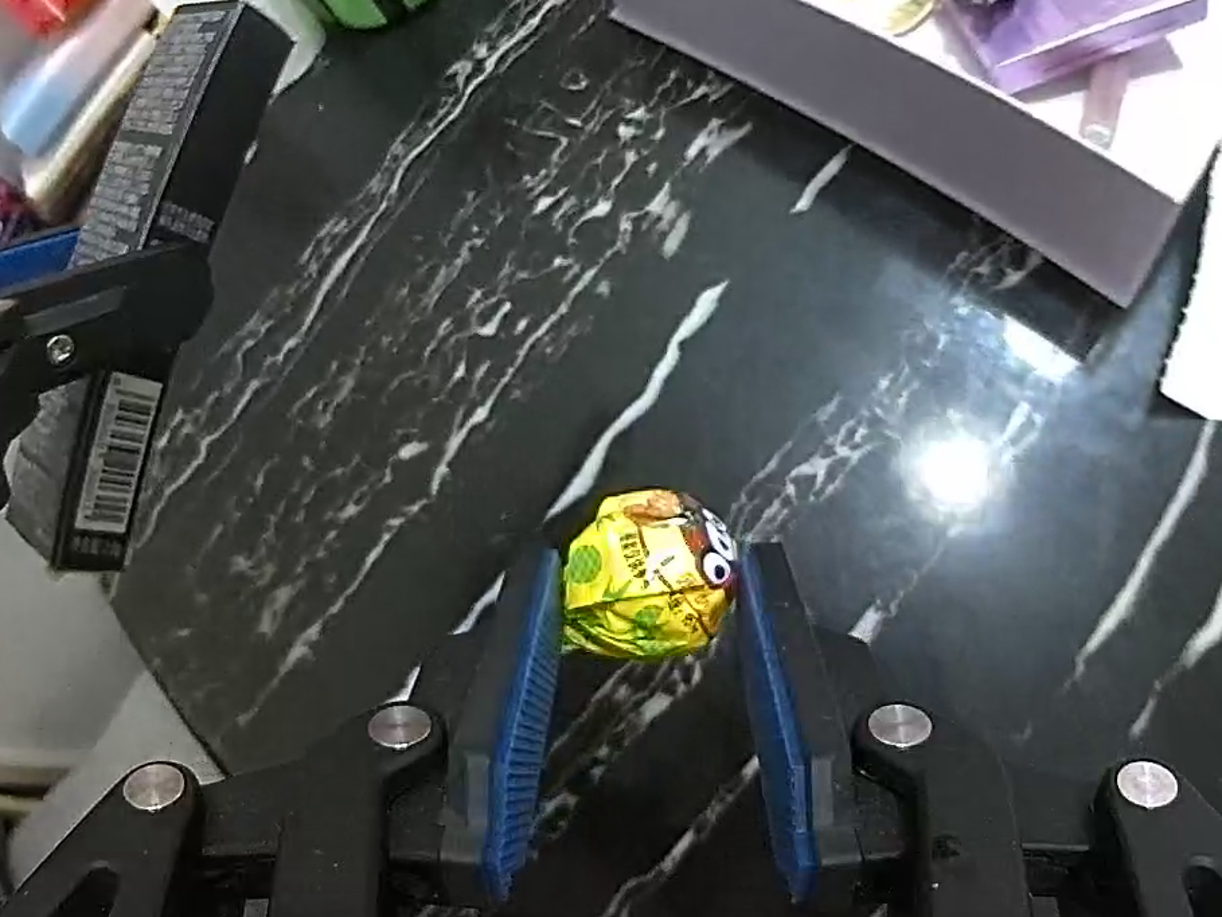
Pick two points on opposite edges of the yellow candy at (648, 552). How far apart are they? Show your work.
Real span ≈ 2.5 cm
Opposite edges: (647, 660), (650, 490)
Span in pixels = √((650 − 647)² + (660 − 490)²) = 170 px
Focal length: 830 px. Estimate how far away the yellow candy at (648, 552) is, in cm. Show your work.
Depth = focal length × real span / span in pixels = 830 × 2.5 / 170 = 12.2 cm
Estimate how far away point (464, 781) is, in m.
0.069
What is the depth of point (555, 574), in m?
0.113
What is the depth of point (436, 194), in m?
0.304
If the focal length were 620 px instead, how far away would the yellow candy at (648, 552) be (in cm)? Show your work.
Depth = focal length × real span / span in pixels = 620 × 2.5 / 170 = 9.1 cm
